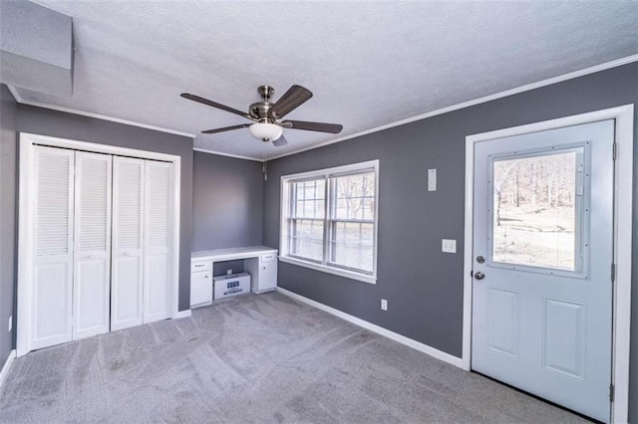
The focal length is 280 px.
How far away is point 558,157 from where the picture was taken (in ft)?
6.94

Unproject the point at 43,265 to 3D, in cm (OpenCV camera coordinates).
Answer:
(-278, 54, 281)

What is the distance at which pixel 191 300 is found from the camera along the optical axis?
4.00 meters

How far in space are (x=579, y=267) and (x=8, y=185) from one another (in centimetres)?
464

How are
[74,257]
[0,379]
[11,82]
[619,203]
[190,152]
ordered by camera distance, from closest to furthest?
[11,82] → [619,203] → [0,379] → [74,257] → [190,152]

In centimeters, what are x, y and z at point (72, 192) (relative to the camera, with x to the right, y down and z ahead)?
(-263, -21, 298)

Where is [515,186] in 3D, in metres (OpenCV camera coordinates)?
(1.64, -0.21, 2.32)

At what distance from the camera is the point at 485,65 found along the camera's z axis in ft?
6.38

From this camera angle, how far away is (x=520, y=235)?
2.29 m

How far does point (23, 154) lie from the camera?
2.67 metres

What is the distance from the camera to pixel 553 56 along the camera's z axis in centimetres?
183

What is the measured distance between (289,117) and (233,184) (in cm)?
238

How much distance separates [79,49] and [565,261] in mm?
3683

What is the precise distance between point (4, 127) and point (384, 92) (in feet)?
10.3

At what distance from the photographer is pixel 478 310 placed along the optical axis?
2531mm

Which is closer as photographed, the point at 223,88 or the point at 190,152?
the point at 223,88

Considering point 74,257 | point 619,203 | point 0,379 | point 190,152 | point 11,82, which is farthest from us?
point 190,152

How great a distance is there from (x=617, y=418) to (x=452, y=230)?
162 cm

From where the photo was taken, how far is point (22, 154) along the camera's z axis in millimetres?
2660

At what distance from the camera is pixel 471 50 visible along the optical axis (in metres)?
1.77

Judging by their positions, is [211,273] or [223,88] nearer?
[223,88]

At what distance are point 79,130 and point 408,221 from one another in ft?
12.1

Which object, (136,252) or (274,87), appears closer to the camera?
(274,87)
